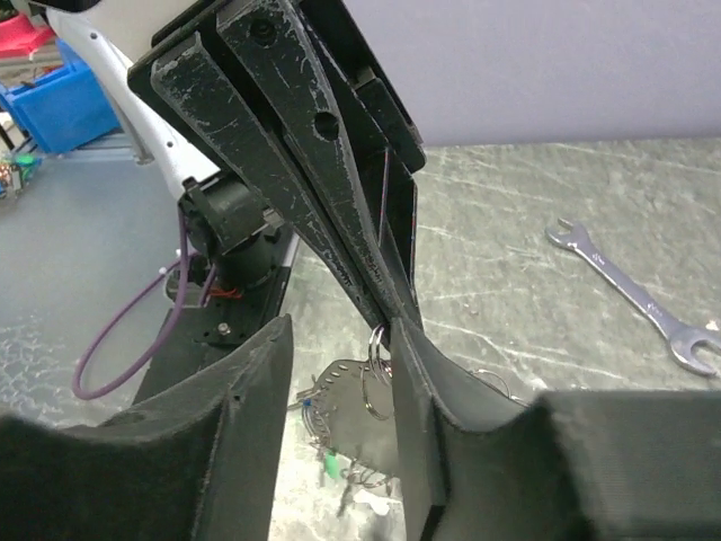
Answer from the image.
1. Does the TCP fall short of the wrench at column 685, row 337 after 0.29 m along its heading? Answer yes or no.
no
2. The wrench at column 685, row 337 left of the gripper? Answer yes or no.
no
